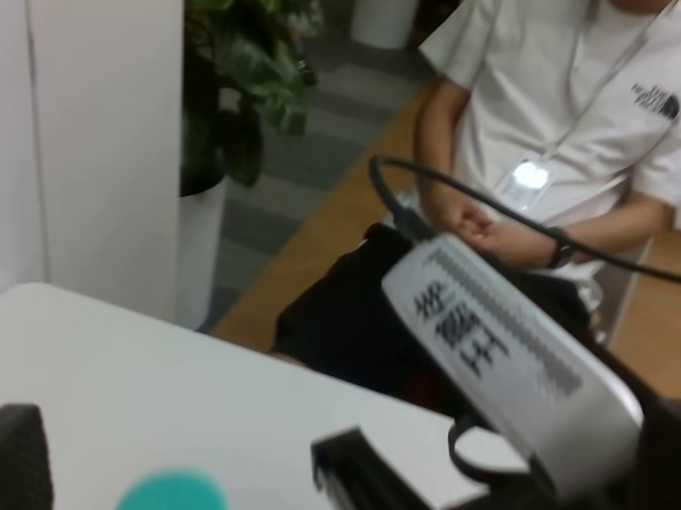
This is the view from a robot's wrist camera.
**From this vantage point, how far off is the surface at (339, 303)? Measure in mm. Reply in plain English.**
The surface at (339, 303) appears at a camera distance of 1225 millimetres.

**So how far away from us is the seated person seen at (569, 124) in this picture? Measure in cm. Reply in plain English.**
The distance between the lens and the seated person seen at (569, 124) is 135.9 centimetres.

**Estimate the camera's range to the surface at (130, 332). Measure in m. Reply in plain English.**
The camera is separated from the surface at (130, 332) by 0.697 metres.

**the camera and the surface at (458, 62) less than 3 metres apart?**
yes

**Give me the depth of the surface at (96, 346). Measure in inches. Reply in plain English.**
The camera sees the surface at (96, 346) at a depth of 26.4 inches.

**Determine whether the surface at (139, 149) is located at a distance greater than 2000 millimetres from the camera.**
no

